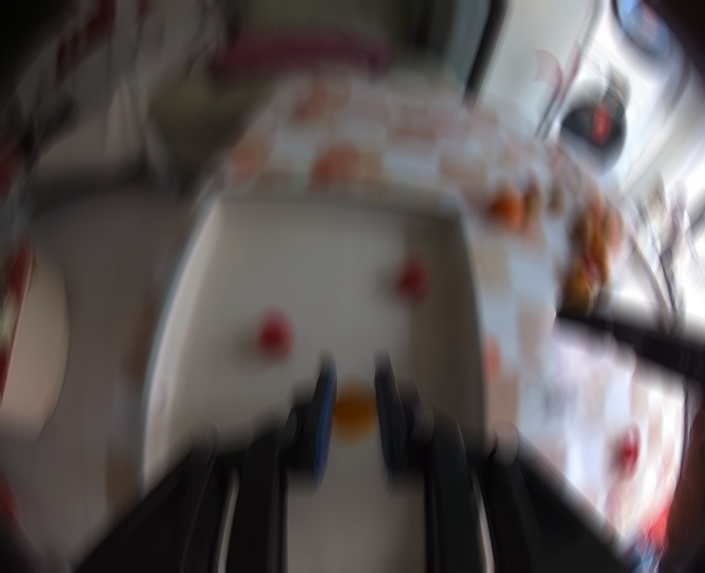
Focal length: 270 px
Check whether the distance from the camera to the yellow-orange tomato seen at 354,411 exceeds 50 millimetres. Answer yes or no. Yes.
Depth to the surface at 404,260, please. Approx. 218 millimetres.
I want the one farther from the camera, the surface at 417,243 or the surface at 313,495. The surface at 417,243.
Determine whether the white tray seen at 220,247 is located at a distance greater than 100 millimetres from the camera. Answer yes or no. Yes.
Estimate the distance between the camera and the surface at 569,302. Approx. 119 millimetres.
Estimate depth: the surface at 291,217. Approx. 227 millimetres.
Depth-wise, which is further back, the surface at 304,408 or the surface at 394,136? The surface at 394,136.
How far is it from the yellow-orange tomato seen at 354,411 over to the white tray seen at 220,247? Approx. 176 millimetres.
